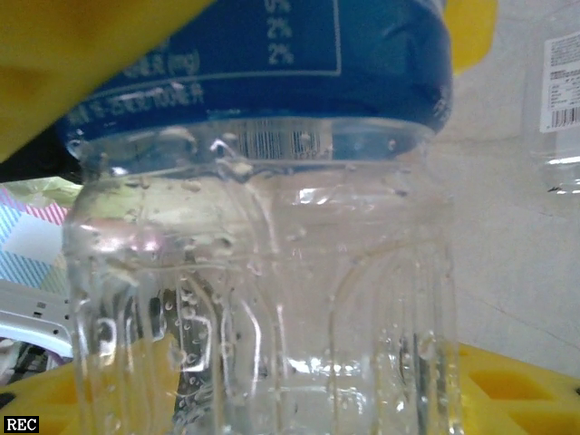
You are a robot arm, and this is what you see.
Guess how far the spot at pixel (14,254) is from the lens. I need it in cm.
62.2 centimeters.
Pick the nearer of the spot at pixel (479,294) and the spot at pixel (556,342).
The spot at pixel (556,342).
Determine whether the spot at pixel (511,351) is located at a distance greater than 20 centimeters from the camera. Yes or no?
Yes.
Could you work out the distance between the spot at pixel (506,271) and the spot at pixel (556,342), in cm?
5.7 centimeters.
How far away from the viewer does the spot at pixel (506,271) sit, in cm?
26.8 centimeters.
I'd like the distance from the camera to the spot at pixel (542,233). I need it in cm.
26.2 centimeters.
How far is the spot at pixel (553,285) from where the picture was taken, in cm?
24.3 centimeters.
